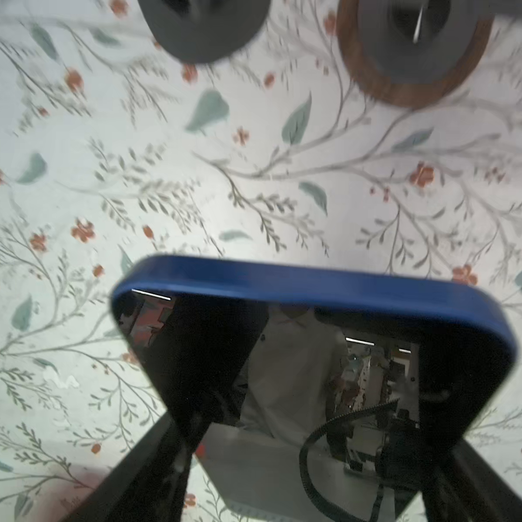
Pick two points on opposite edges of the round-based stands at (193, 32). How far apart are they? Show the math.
Real size ≈ 6.9 cm
Endpoints: (151, 32), (258, 32)
Apparent size = 258 - 151 = 107 px
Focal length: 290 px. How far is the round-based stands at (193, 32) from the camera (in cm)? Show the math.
Depth = focal length · real size / apparent size = 290 · 6.9 / 107 = 18.7 cm
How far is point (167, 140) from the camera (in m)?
0.20
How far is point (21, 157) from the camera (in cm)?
20.5
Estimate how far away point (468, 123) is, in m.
0.19
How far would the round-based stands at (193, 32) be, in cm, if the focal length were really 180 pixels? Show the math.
Depth = focal length · real size / apparent size = 180 · 6.9 / 107 = 11.6 cm
